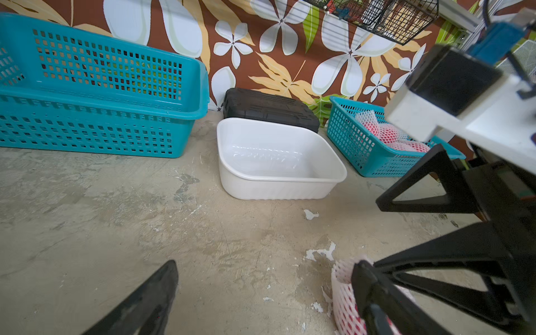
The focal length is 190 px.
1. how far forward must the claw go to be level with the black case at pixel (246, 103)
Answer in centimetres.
38.8 cm
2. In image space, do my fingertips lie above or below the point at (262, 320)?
above
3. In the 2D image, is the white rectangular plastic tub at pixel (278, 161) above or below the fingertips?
above
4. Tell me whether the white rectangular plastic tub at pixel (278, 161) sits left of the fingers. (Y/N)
N
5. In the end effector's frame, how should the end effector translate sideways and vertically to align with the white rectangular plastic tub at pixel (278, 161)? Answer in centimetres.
right 2.6 cm / down 9.6 cm
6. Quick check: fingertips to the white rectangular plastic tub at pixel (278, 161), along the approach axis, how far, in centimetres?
32.0 cm
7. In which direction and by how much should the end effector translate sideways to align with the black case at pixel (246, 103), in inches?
left 1.8 in
